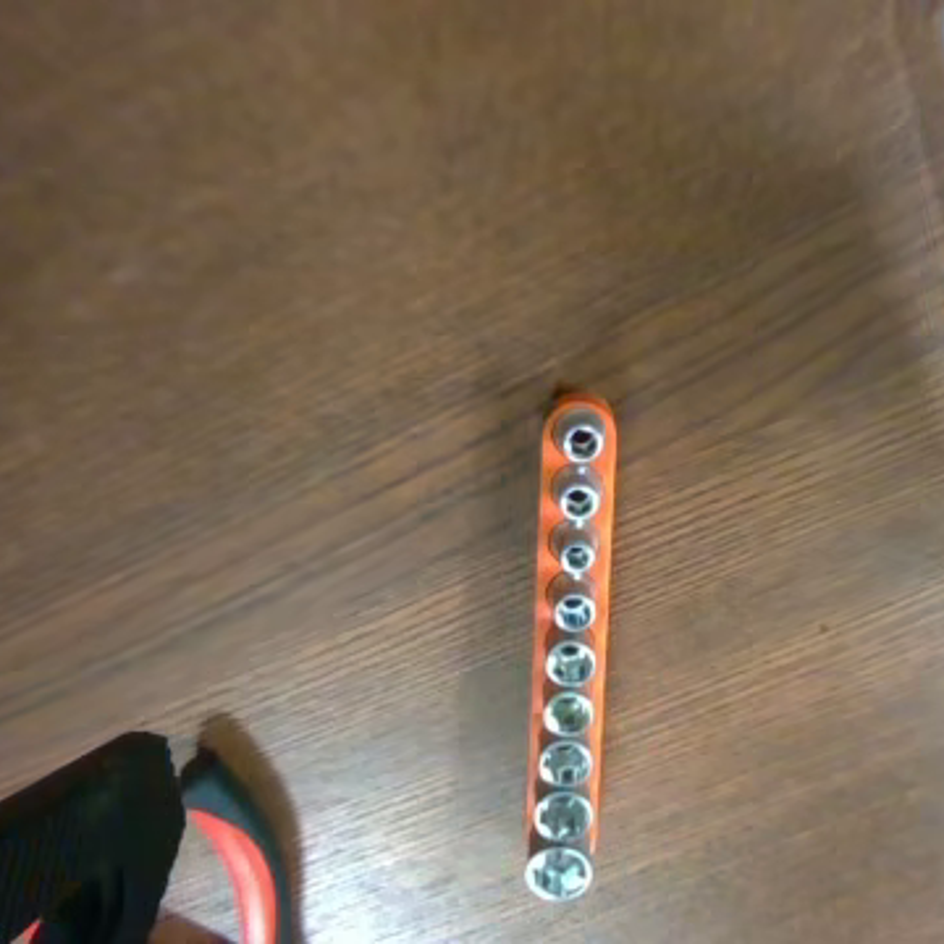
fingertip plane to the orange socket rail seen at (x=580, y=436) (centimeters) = 9.8
